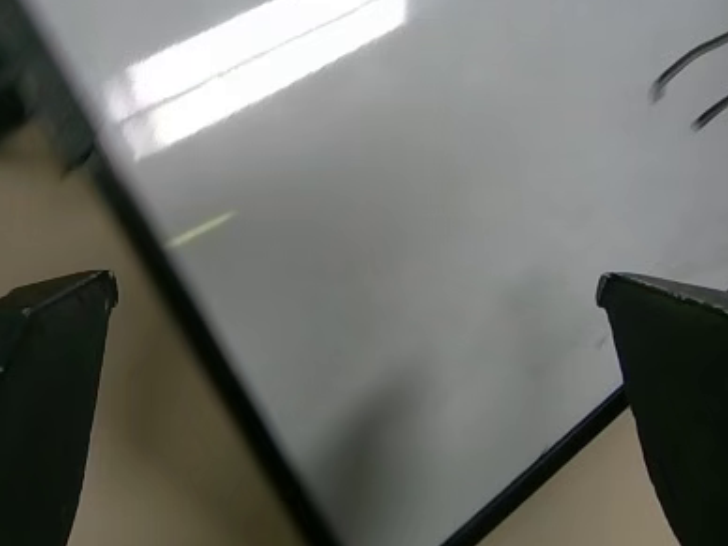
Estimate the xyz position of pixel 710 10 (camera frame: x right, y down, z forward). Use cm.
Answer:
(8.5, -6.5, 18.6)

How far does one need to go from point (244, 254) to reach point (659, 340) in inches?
2.70

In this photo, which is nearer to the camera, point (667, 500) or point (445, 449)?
point (667, 500)

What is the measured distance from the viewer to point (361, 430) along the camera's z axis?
13.9 cm

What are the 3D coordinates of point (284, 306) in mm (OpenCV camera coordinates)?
(-14, 6, 133)

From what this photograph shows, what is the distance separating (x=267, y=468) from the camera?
132 millimetres

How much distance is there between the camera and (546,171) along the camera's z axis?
160mm

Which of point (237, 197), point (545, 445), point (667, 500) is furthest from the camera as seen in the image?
point (545, 445)

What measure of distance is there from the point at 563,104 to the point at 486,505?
8.6 cm

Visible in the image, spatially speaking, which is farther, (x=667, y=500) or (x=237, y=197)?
(x=237, y=197)

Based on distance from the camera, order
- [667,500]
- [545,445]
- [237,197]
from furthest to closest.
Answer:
[545,445] > [237,197] > [667,500]

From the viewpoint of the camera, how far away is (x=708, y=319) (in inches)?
3.30

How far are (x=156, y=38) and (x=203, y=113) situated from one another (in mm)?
15

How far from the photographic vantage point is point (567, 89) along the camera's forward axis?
16.4 centimetres

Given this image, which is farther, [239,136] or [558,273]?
[558,273]

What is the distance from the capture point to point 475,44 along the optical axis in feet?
0.505

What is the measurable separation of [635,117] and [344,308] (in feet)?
0.281

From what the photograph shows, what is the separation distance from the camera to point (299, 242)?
13.5 centimetres

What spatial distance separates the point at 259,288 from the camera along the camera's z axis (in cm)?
13.1

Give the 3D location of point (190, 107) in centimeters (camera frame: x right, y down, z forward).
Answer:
(-3.1, -2.9, 12.8)

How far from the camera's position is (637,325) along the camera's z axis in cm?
10.2

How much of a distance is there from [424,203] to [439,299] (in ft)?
0.062

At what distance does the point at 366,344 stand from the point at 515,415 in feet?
0.116
